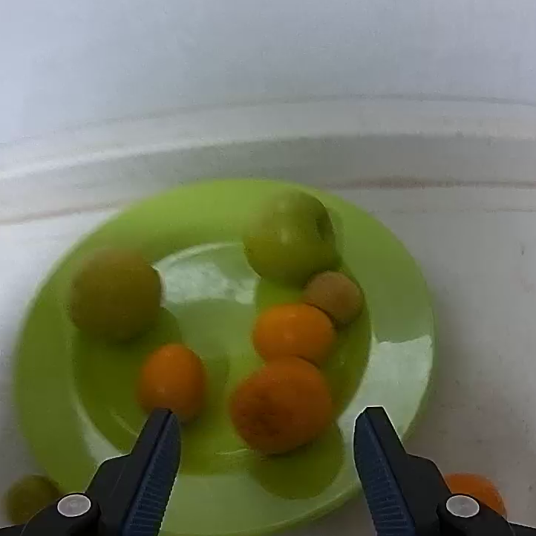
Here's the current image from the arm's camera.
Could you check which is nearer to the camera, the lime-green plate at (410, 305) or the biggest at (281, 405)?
the biggest
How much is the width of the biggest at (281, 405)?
0.040 m
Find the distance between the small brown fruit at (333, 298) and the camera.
0.219 m
